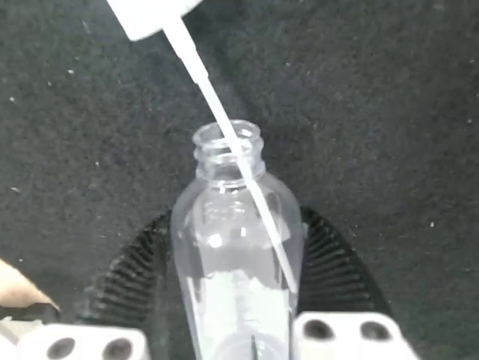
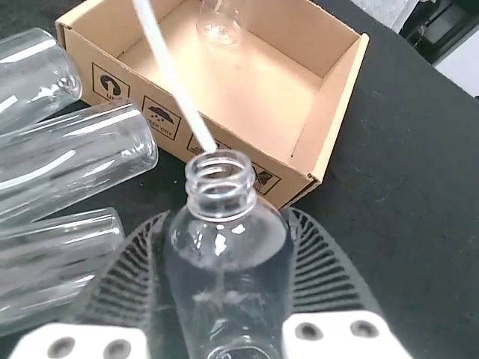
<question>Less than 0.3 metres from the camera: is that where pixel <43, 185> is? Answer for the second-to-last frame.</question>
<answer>Yep.</answer>
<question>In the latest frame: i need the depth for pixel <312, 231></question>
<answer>Around 0.113 metres.</answer>
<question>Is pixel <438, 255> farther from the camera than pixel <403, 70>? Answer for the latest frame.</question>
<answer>Nope.</answer>
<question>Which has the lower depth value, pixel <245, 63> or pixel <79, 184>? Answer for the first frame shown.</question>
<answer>I'd say pixel <245, 63>.</answer>
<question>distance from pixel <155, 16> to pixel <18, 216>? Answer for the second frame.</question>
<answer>It's about 0.179 metres.</answer>
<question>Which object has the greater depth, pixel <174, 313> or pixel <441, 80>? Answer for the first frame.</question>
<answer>Pixel <174, 313> is further away.</answer>
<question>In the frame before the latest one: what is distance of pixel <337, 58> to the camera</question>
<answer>Around 0.108 metres.</answer>
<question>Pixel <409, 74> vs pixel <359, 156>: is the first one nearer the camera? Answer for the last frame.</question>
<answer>Nope.</answer>
